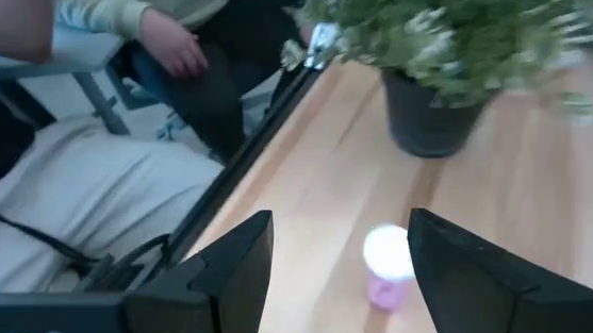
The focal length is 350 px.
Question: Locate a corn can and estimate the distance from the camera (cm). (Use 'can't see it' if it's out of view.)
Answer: can't see it

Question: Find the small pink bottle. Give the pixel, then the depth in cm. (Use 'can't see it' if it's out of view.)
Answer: column 386, row 266, 16 centimetres

